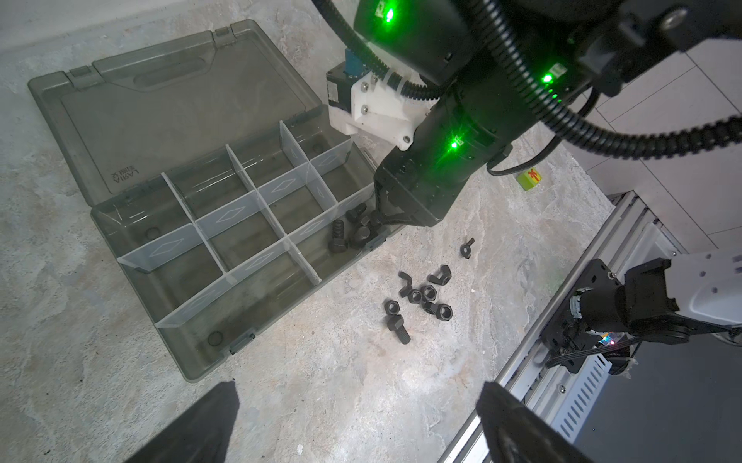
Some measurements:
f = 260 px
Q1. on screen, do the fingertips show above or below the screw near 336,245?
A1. Below.

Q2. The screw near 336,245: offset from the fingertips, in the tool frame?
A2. Left: 0.032 m, then down: 0.068 m, then forward: 0.240 m.

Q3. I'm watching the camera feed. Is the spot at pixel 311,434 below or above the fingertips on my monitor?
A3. Below.

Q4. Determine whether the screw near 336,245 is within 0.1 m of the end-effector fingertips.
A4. No.

